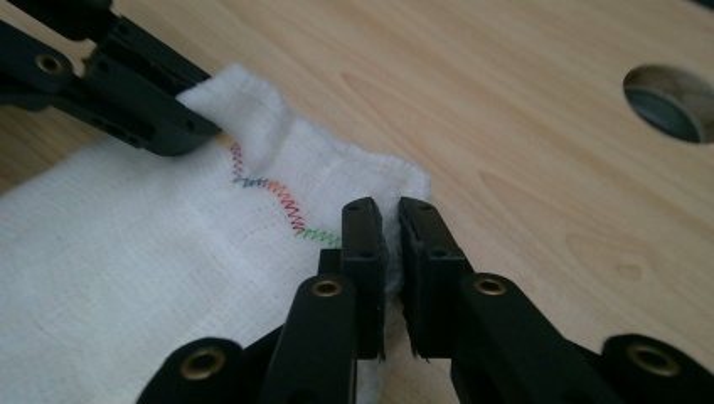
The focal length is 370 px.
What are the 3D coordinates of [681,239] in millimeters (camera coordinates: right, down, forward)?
(125, 15, 139)

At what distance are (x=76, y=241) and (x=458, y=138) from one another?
13.7cm

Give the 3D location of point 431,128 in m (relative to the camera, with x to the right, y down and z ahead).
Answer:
(0.032, -0.031, 0.157)

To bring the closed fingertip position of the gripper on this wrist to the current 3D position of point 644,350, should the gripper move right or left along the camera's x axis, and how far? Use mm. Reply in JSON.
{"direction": "right", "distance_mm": 34}

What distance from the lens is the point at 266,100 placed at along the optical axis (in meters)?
0.114

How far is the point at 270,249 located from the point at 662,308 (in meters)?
0.135

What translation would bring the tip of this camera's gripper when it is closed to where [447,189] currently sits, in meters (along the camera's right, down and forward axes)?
(0.027, -0.011, 0.031)

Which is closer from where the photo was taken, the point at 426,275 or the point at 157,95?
the point at 426,275

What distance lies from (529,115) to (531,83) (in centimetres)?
2.1

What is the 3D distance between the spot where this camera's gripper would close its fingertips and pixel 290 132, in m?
0.043

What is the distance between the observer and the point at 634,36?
19.5 centimetres

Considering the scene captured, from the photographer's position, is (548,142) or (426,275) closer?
(426,275)

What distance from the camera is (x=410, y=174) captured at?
125mm

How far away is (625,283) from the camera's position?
5.12 inches

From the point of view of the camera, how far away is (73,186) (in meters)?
0.109

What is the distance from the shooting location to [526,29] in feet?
0.628

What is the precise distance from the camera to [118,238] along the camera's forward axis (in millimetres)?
99

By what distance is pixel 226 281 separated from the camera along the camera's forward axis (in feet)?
0.311

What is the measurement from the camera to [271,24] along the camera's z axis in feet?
0.593

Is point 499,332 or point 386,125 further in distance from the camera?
point 386,125

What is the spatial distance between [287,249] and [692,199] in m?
0.165

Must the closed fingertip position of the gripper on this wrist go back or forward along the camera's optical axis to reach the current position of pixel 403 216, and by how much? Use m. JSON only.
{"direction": "back", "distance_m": 0.019}

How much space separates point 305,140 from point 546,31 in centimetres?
15.5

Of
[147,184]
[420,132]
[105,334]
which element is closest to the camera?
[105,334]

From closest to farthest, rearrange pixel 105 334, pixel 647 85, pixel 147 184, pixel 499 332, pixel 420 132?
pixel 499 332 → pixel 105 334 → pixel 147 184 → pixel 420 132 → pixel 647 85

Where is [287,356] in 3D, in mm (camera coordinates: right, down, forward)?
(-10, 22, 52)

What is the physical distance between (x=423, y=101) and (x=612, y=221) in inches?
3.53
